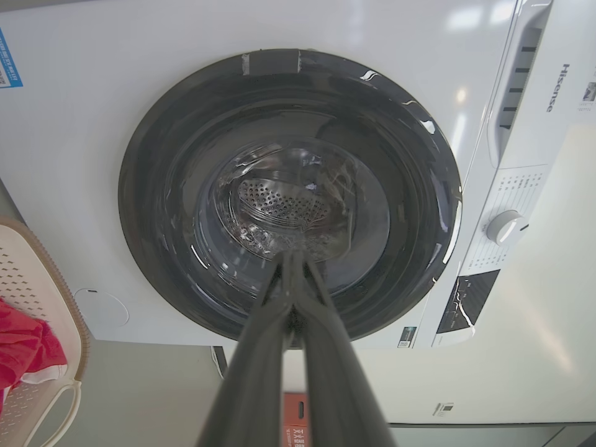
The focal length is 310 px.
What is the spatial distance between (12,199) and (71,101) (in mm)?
247

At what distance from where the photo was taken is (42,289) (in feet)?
1.411

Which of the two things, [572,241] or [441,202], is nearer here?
[441,202]

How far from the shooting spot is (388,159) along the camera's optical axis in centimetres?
37.8

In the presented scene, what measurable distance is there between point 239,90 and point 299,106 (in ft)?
0.232

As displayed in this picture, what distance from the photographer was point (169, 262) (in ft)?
1.602

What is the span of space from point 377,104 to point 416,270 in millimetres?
254

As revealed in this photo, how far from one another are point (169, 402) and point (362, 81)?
1137 mm

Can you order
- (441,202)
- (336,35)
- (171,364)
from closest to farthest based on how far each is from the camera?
(336,35)
(441,202)
(171,364)

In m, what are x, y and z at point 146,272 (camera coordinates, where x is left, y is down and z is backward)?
(0.250, 0.081, -0.499)

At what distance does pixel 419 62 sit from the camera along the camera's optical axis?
1.094ft

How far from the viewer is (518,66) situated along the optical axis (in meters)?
0.332

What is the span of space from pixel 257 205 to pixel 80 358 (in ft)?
1.203

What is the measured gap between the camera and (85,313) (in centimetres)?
61.5

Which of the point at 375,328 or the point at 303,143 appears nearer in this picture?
the point at 303,143

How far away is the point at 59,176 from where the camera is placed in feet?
1.439

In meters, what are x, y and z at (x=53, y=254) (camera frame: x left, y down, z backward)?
(0.436, 0.056, -0.528)

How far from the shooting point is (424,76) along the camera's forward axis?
341 millimetres

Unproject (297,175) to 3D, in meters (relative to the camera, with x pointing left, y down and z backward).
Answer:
(0.002, -0.075, -0.468)

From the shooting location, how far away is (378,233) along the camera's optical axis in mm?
479

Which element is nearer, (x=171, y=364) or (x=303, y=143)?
(x=303, y=143)

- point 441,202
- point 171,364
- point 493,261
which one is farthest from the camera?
point 171,364

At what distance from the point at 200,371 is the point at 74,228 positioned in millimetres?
958
